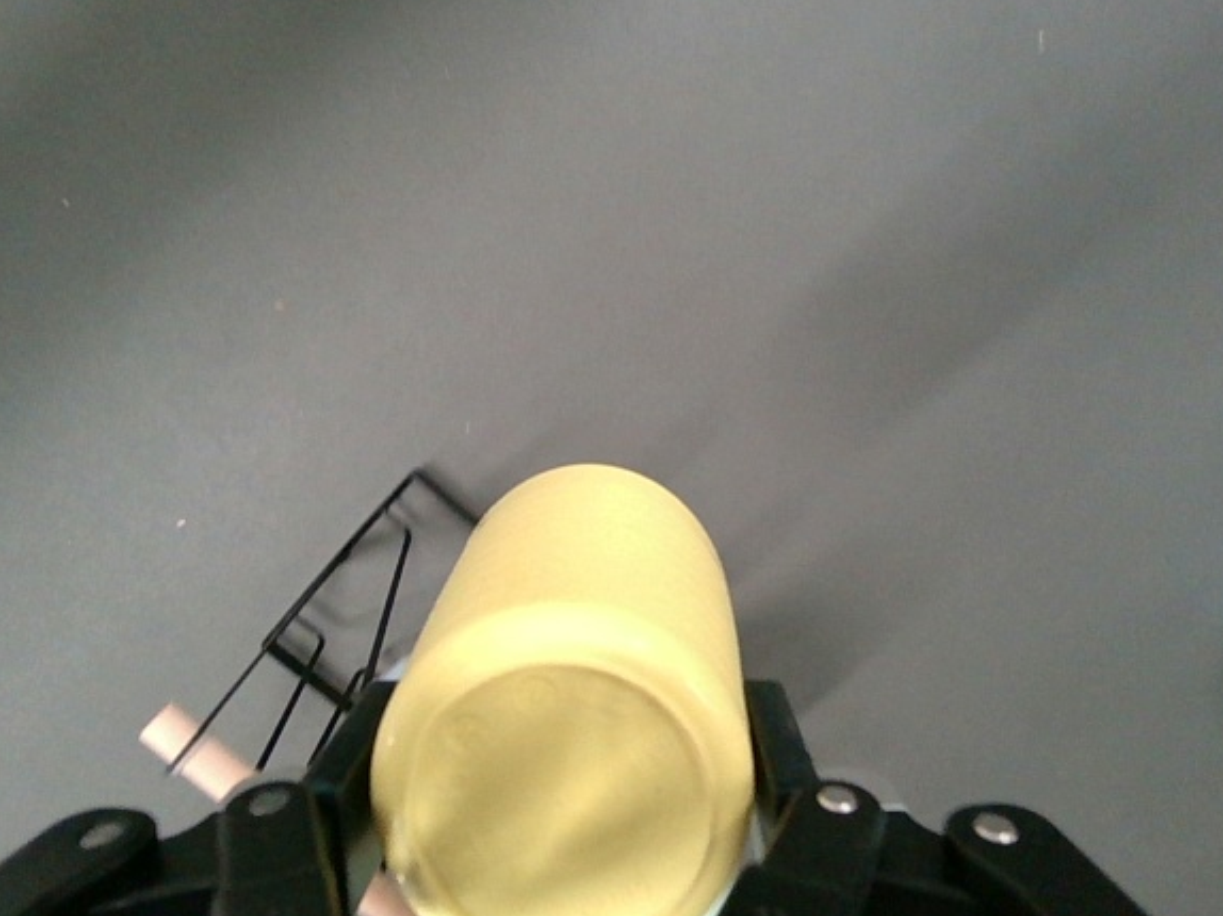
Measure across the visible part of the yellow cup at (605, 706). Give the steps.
Real span: about 5.6 cm
Edges: (390, 706), (742, 706)
Span in the image = 742 - 390 = 352 px
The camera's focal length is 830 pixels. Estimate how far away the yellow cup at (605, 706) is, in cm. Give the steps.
Distance = focal length * real span / span in the image = 830 * 5.6 / 352 = 13.2 cm
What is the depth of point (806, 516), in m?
0.44
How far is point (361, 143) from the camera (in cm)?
39.7
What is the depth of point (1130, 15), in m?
0.39
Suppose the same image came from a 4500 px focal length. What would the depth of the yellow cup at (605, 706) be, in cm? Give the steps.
Distance = focal length * real span / span in the image = 4500 * 5.6 / 352 = 71.6 cm
